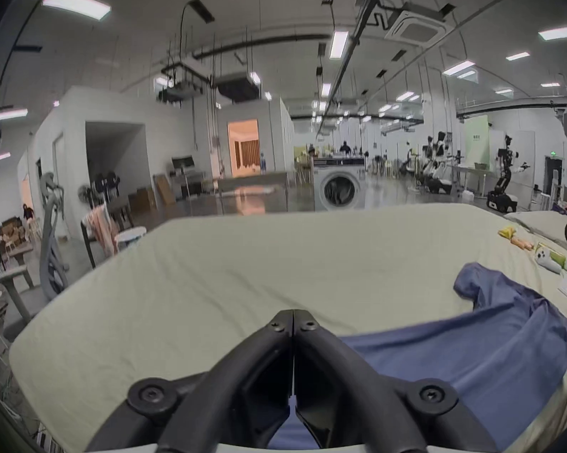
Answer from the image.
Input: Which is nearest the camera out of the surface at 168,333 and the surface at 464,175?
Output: the surface at 168,333
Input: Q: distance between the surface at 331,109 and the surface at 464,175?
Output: 5.68 metres
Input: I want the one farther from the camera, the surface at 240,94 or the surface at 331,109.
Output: the surface at 331,109
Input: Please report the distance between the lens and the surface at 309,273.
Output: 0.50 metres
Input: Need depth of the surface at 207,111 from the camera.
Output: 5.80 metres
